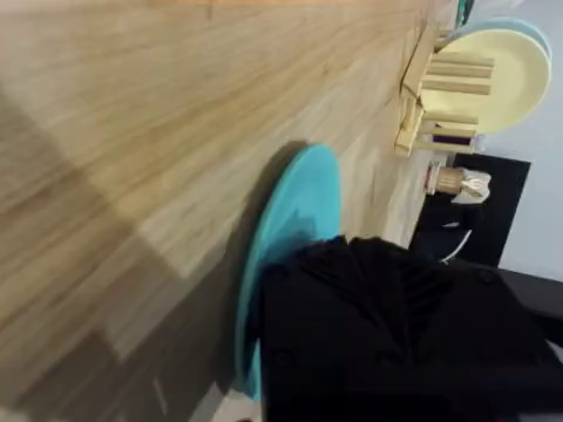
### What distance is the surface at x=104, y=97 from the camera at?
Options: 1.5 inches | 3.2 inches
3.2 inches

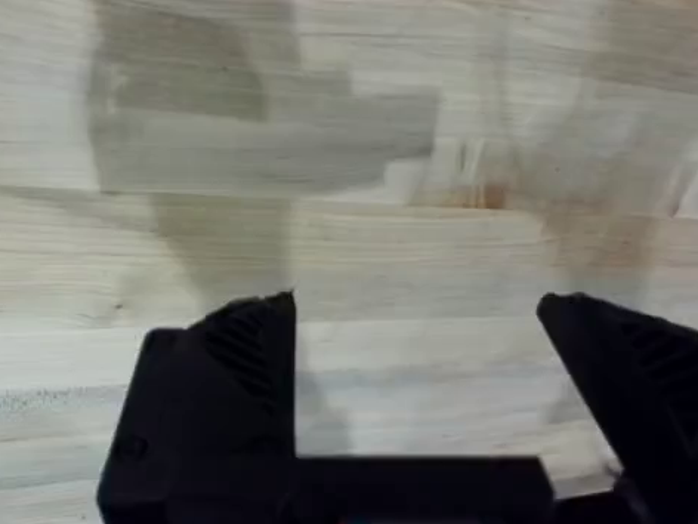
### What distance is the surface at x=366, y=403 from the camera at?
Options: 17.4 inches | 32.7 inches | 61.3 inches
17.4 inches

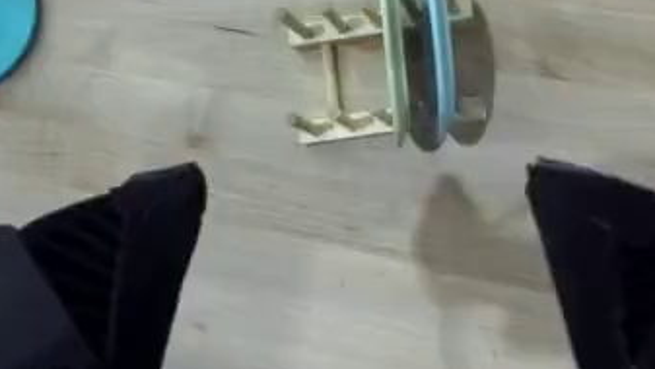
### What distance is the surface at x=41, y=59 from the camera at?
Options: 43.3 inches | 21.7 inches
21.7 inches

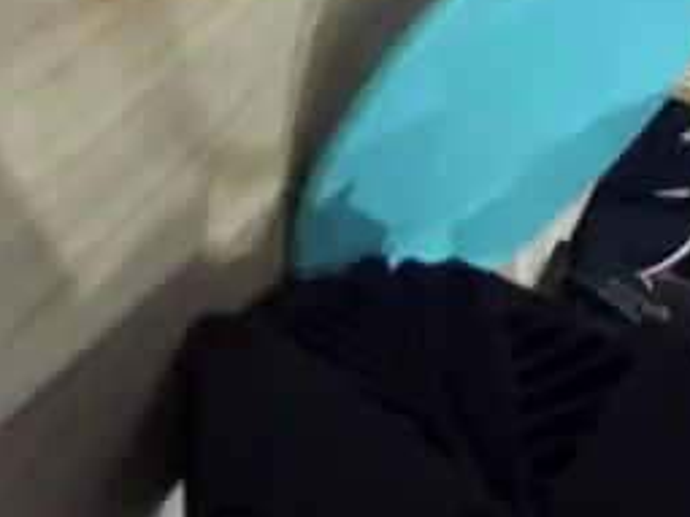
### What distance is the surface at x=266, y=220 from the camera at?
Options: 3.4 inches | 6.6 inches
6.6 inches

